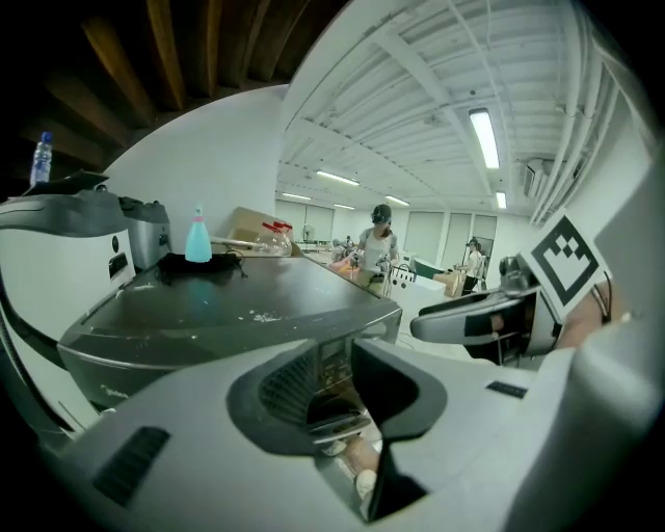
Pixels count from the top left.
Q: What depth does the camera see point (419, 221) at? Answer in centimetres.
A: Roughly 518.8 cm.
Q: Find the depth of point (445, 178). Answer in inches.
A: Roughly 112.4 in.
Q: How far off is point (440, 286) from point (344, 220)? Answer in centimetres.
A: Roughly 408.0 cm.
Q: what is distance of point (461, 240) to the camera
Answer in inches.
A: Roughly 170.1 in.
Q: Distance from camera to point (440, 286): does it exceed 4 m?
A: No.
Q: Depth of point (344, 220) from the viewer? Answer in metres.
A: Roughly 5.753 m.
